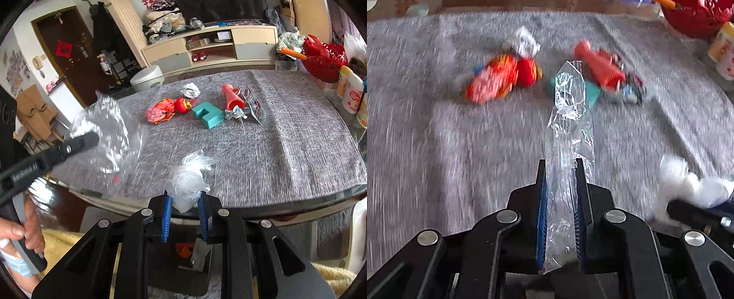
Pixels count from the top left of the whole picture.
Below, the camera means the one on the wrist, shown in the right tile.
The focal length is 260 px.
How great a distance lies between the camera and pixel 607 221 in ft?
0.267

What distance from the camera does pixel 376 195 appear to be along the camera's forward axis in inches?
8.15

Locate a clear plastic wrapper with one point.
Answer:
(570, 109)

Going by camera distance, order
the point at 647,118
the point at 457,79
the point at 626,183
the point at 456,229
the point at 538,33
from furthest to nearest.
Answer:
the point at 538,33 → the point at 647,118 → the point at 457,79 → the point at 626,183 → the point at 456,229

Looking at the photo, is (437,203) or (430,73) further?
(430,73)

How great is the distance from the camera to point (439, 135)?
0.850 ft

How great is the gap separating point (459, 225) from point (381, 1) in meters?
1.387

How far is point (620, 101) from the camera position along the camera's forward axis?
0.345 m

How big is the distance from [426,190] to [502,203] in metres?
0.074

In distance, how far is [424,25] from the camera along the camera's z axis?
0.351 metres

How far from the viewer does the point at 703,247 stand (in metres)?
0.065

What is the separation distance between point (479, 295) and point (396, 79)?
1.042 feet

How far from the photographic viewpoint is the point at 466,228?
0.216 m

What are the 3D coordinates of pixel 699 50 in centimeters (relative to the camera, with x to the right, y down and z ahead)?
(36.1, -22.4, 50.8)

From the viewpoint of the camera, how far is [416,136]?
0.825ft

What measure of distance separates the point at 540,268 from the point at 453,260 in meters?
0.028

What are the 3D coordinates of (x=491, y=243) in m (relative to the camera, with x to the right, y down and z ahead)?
(-0.018, 0.029, 0.074)

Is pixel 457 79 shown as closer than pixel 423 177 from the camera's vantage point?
No
